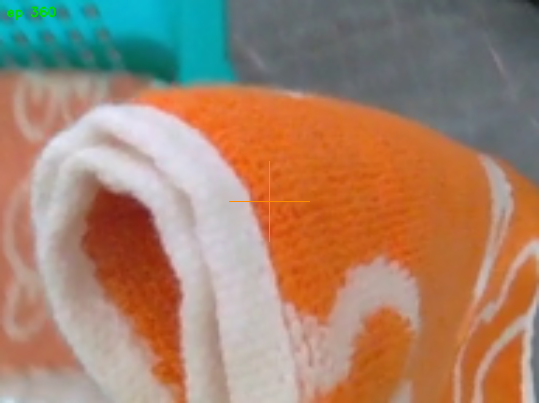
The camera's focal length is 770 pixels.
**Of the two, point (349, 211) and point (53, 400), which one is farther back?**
point (53, 400)

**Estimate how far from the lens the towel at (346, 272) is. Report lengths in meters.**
0.079m

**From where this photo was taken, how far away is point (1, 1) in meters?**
0.267m

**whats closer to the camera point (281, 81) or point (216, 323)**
point (216, 323)

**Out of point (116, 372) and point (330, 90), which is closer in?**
point (116, 372)

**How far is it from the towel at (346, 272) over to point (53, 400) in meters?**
0.226m

